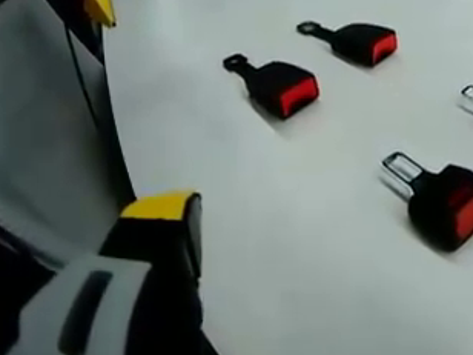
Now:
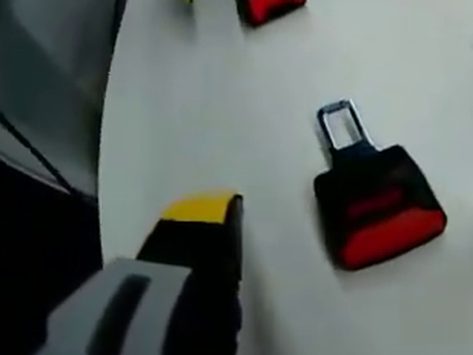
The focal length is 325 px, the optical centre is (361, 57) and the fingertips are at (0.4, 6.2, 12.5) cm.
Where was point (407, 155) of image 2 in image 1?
[460, 168]
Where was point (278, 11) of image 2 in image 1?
[300, 105]
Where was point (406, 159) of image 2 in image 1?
[461, 169]
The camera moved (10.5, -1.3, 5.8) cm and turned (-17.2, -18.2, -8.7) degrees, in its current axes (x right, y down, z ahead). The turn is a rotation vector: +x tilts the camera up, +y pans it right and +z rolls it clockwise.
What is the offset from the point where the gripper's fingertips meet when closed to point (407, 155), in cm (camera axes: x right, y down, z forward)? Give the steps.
Match in image 1: (460, 168)
Lens distortion: large, but it mostly cancels out here
Without the rotation = (460, 168) rotated by (17.2, 18.2, 8.7) degrees = (565, 98)
Disparity in x = 565 - 407 = 158 px
Pixels from centre = 565 - 361 = 204 px
Depth = (focal length * move right - pixels from centre * move ahead) / disparity = (325 * 10.5 - 204 * 5.8) / 158 = (3412.5 - 1183.2) / 158 = 2229.3 / 158 = 14.1 cm
Right of the camera ≈ 2.1 cm
Down from the camera ≈ 4.5 cm
From the fingertips = (right, down, depth) - fingertips = (2.1, 4.5, 14.1) - (0.4, 6.2, 12.5) = (1.7, -1.7, 1.6) cm
Is that point where the fingertips would close? no
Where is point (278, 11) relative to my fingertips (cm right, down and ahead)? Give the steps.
Match in image 1: (300, 105)
Lens distortion: small
Without the rotation = (300, 105) rotated by (17.2, 18.2, 8.7) degrees = (406, 4)
Disparity in x = 406 - 278 = 128 px
Pixels from centre = 406 - 361 = 45 px
Depth = (focal length * move right - pixels from centre * move ahead) / disparity = (325 * 10.5 - 45 * 5.8) / 128 = (3412.5 - 261) / 128 = 3151.5 / 128 = 24.6 cm
Right of the camera = (x - centre x) * depth / focal length = (278 - 361) * 24.6 / 325 = -6.3 cm
Down from the camera = (y - centre y) * depth / focal length = (11 - 57) * 24.6 / 325 = -3.5 cm
From the fingertips = (right, down, depth) - fingertips = (-6.3, -3.5, 24.6) - (0.4, 6.2, 12.5) = (-6.7, -9.7, 12.1) cm
Is that point where the fingertips would close? no
